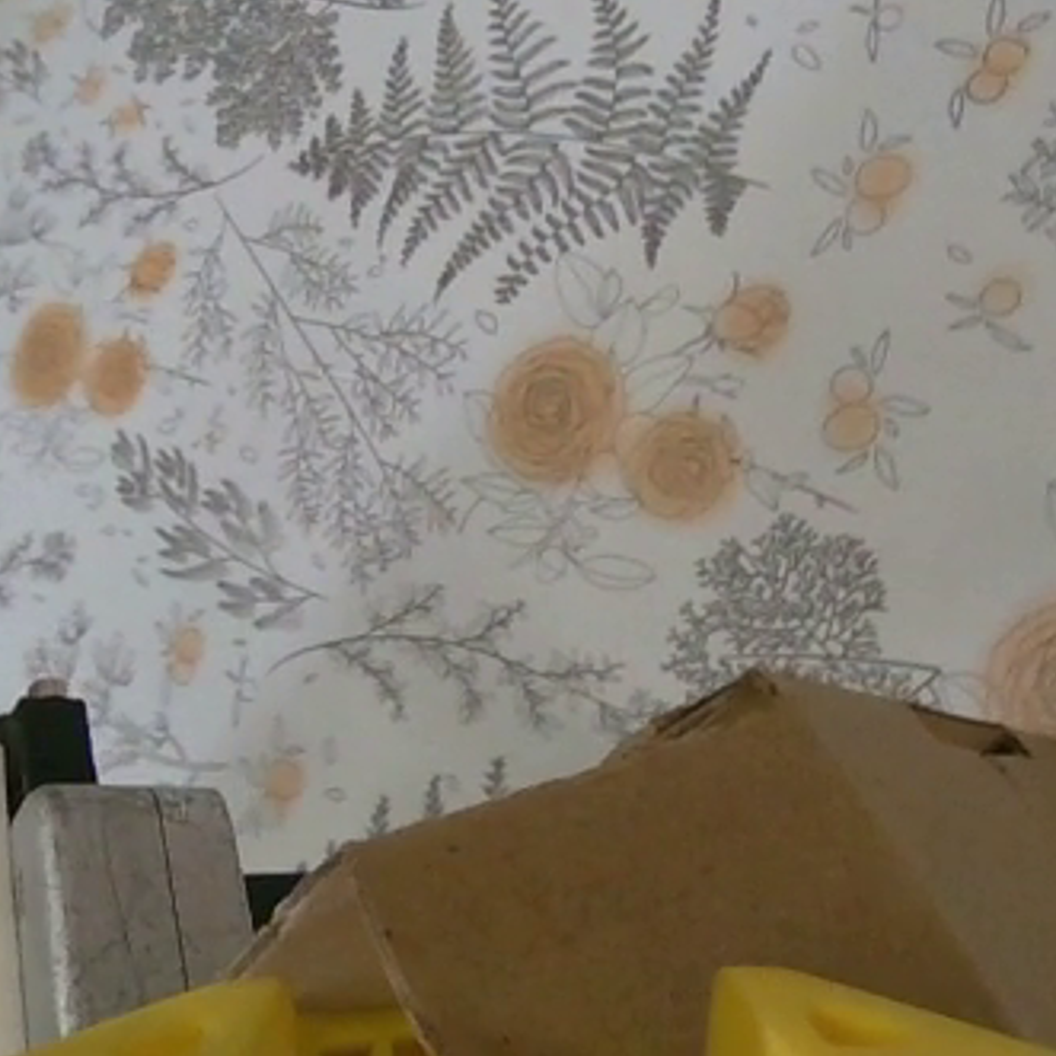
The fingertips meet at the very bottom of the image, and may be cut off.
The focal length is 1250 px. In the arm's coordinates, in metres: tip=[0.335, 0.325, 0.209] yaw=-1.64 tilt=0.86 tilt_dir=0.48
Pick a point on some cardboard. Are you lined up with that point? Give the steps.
Cardboard: pixel (888, 847)
Spot straight below the gripper: (518, 1029)
Error right in the image: about 0.020 m
Error up in the image: about 0.014 m
Image right, in the arm's axes = (cos(yaw), sin(yaw)) = (cos(-1.64), sin(-1.64)) = (-0.069, -0.998)
Image up, in the arm's axes = (-sin(yaw), cos(yaw)) = (0.998, -0.069)
Move = error right * image right + error up * image up = 0.020 * (-0.069, -0.998) + 0.014 * (0.998, -0.069) = (0.013, -0.021) m
New position = tip + move = (0.335, 0.325) + (0.013, -0.021) = (0.348, 0.304) m
Length of the move = sqrt(0.013^2 + (-0.021)^2) = 0.025 m
Lined up (within 0.02 m)? 0.025 >= 0.02, so no
